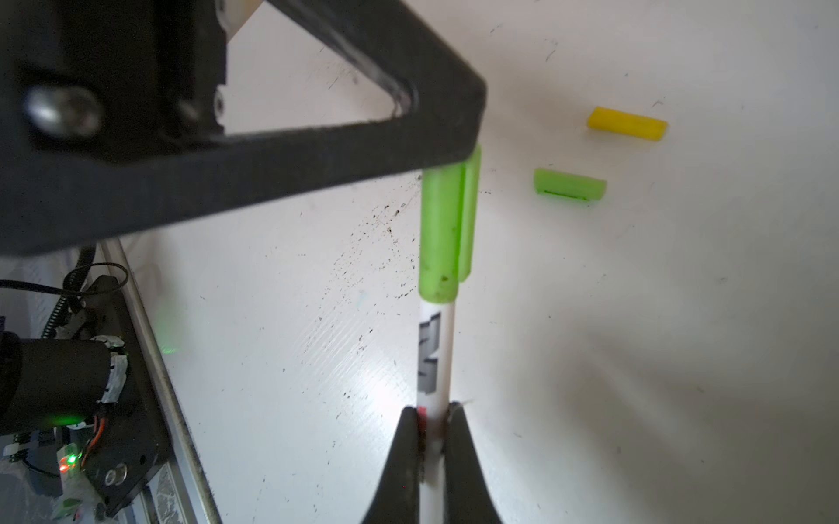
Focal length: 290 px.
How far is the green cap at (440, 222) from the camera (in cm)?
7.1
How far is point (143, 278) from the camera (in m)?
0.298
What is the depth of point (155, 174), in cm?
4.4
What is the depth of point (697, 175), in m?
0.170
